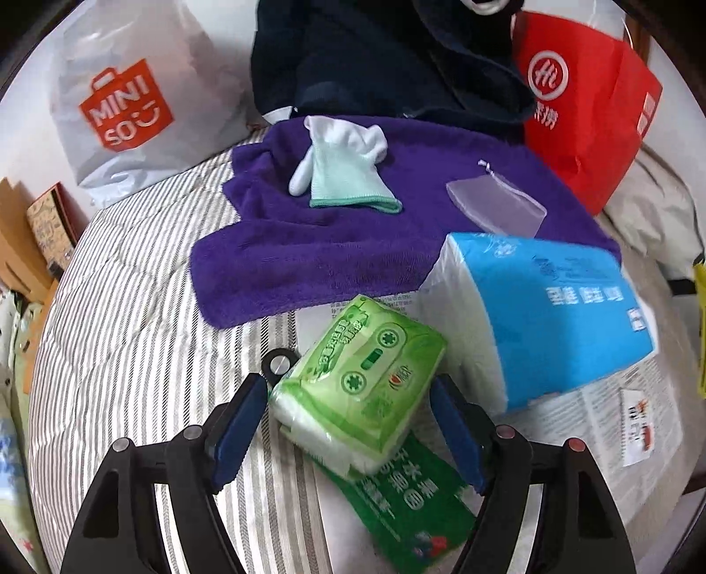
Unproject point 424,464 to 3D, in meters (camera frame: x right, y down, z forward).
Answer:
(0.037, 0.076, 0.112)

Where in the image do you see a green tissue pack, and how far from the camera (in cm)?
[362,380], 10.2 cm

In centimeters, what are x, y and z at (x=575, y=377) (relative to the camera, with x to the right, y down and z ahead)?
(9.7, 3.0, 8.3)

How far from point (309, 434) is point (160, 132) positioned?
0.303 metres

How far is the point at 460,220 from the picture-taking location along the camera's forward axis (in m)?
0.202

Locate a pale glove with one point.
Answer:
(344, 172)

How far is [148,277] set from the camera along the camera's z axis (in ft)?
0.560

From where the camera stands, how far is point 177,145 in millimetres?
214

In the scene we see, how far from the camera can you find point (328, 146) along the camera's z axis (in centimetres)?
18.4

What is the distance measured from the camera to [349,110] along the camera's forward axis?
23.7cm

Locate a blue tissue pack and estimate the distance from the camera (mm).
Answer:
(556,318), 94 mm

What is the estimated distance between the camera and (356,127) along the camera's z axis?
204 mm

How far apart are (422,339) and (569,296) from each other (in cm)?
7.9

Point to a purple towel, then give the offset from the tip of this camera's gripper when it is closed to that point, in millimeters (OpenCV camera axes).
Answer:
(318, 256), offset (-15, -60, 6)

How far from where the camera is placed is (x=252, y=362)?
142mm

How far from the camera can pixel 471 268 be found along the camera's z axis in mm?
109

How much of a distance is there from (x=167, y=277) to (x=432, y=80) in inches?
15.48

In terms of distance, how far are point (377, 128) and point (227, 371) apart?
0.238m

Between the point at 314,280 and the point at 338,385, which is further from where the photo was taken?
the point at 314,280

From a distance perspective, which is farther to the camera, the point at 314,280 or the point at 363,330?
the point at 314,280

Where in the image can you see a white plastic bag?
(133,102)

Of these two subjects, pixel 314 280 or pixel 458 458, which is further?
pixel 314 280

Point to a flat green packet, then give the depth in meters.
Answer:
(411, 504), 0.100 meters
